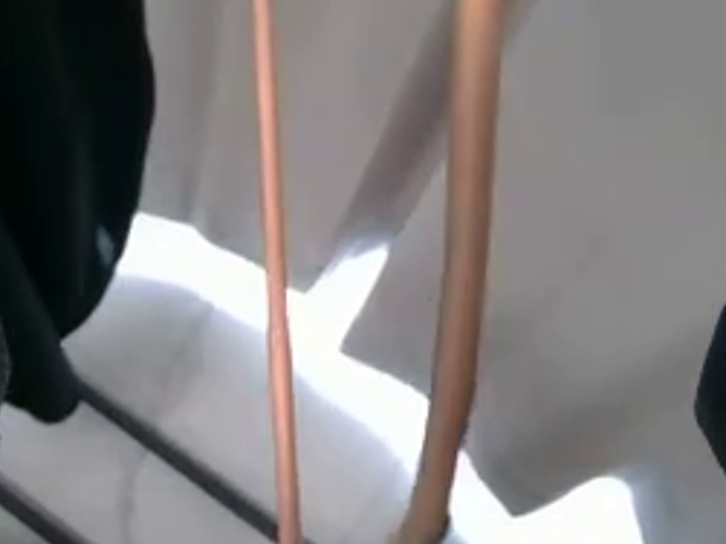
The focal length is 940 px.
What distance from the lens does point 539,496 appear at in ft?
3.530

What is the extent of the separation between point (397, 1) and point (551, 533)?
0.618 metres

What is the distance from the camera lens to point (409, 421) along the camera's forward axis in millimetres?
1090

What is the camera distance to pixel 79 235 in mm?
569

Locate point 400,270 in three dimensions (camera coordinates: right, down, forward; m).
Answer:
(0.042, -0.001, 1.077)

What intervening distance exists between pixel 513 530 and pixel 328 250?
0.391 metres

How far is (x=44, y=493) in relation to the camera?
1009 millimetres

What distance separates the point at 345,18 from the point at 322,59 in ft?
0.205

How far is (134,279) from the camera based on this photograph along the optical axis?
1091mm

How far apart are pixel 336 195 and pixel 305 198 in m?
0.046

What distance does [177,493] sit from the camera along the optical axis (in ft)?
3.383

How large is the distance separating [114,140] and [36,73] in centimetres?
13.8

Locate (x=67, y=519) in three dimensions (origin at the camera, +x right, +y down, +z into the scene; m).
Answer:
(-0.326, 0.273, 1.005)

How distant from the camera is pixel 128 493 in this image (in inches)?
40.30

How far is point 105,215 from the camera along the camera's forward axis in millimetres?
618

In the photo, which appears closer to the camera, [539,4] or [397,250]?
[539,4]

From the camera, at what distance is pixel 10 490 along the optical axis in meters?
1.003

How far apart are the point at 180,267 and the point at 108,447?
0.224m

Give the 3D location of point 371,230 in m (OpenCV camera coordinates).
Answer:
(0.009, -0.046, 1.072)

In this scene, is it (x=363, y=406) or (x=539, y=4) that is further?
(x=363, y=406)
